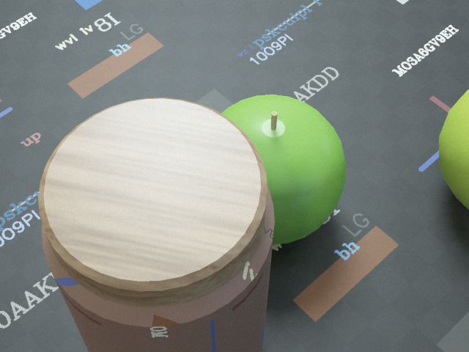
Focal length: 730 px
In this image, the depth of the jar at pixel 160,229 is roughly 8.1 inches.
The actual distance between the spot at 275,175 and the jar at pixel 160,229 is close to 4.5 inches.
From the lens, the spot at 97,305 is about 8.3 inches away.
